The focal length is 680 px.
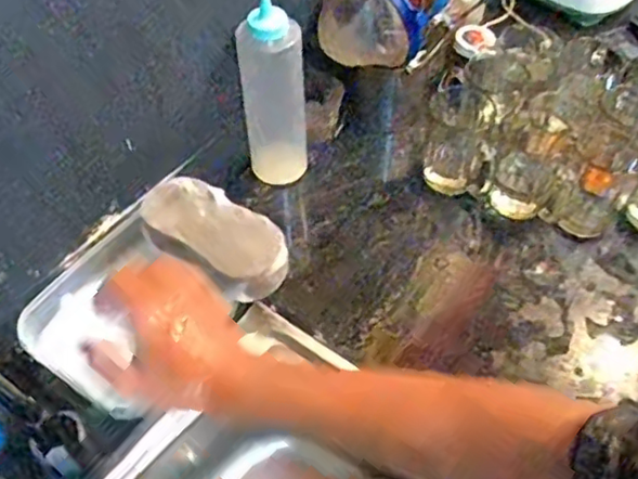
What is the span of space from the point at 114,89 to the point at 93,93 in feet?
0.071

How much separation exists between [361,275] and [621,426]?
16.44 inches

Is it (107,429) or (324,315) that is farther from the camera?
(324,315)

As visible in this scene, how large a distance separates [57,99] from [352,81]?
0.362m

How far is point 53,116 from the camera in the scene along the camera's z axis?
67.6 cm

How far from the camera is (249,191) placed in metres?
0.825

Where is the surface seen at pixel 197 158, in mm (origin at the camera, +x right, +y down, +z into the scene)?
(-140, -93, 780)

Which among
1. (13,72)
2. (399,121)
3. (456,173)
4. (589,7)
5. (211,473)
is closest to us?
(13,72)

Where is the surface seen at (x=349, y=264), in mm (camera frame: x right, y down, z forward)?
(36, 30, 794)

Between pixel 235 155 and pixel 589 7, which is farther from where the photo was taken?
pixel 589 7

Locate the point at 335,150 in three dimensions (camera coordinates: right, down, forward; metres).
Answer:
(0.022, -0.118, 0.893)

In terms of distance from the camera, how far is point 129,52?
69.9cm

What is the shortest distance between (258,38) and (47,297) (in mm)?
326

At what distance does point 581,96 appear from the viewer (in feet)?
2.626

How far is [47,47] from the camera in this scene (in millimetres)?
654

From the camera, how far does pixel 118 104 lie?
70.9 centimetres

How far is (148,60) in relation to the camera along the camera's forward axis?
0.712 metres

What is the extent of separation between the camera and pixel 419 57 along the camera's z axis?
2.698 ft

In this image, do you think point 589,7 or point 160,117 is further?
point 589,7

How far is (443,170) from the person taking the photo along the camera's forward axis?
0.805 metres

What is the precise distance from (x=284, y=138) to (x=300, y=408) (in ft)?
1.270

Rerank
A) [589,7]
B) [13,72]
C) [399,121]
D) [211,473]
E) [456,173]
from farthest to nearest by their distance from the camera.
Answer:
[589,7] > [399,121] > [456,173] > [211,473] > [13,72]

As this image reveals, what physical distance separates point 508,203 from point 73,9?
0.518 meters
